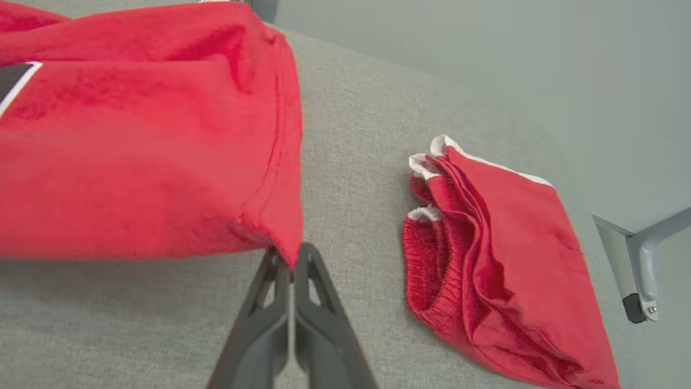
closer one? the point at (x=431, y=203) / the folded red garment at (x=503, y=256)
folded red garment at (x=503, y=256)

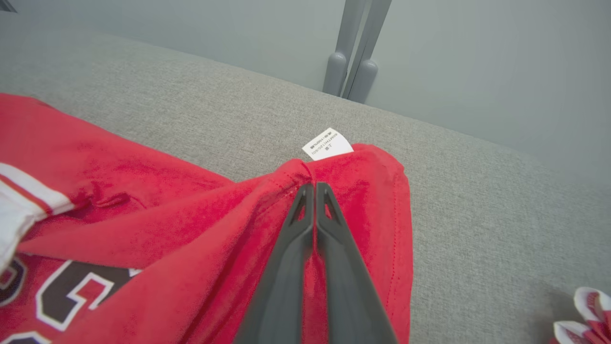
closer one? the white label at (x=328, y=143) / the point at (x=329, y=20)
white label at (x=328, y=143)

